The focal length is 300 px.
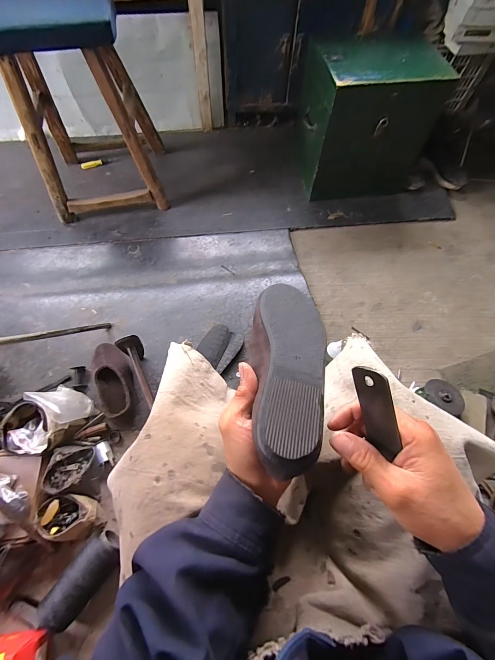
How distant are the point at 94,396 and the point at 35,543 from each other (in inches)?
12.13

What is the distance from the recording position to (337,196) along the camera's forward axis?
1.024 meters

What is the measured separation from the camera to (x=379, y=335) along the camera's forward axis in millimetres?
871

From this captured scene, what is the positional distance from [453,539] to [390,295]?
0.828m

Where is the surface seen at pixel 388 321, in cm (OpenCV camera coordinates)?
(42.9, -2.7, 90.2)

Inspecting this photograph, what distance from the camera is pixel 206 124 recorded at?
113.4 centimetres

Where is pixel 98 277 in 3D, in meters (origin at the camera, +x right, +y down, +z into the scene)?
(-0.456, -0.160, 0.906)

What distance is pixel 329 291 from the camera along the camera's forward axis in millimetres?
930

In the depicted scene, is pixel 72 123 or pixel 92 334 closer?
pixel 92 334

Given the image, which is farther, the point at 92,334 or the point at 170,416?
the point at 92,334

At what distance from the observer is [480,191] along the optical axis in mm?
1028

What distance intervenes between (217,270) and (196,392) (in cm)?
58.9

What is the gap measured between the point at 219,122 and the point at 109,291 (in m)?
0.793

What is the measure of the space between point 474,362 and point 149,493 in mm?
910

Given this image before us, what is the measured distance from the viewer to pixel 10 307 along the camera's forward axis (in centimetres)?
84.6

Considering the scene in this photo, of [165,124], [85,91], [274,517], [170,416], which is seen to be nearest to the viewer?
[274,517]

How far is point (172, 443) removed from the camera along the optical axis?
1.125ft

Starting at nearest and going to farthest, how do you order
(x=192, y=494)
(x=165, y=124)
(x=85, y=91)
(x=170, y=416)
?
(x=192, y=494) < (x=170, y=416) < (x=85, y=91) < (x=165, y=124)

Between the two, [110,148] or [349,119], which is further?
[110,148]

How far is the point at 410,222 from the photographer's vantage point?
3.364 feet

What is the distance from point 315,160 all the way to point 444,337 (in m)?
0.666

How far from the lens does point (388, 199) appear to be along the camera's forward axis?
41.14 inches

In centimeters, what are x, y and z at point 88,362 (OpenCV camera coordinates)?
(-42.4, 8.5, 78.8)
